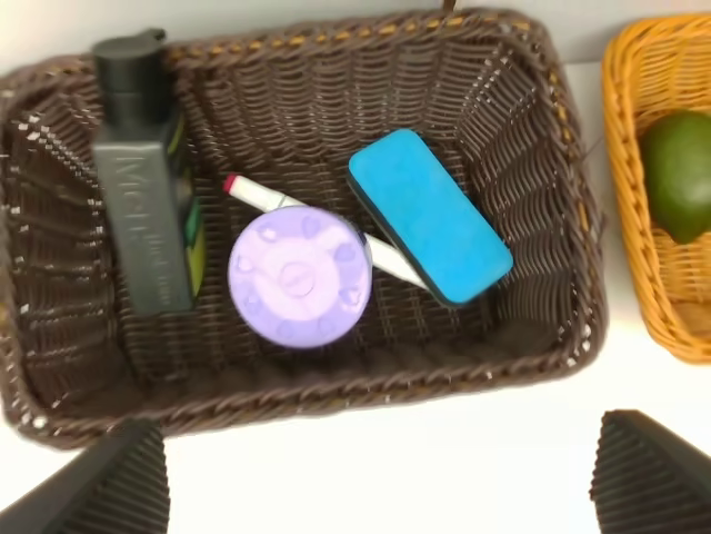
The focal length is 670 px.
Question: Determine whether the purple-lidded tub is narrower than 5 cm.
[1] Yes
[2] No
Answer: 2

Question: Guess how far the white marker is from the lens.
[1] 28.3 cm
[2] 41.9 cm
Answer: 2

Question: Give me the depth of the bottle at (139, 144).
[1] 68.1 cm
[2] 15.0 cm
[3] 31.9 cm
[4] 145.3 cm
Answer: 3

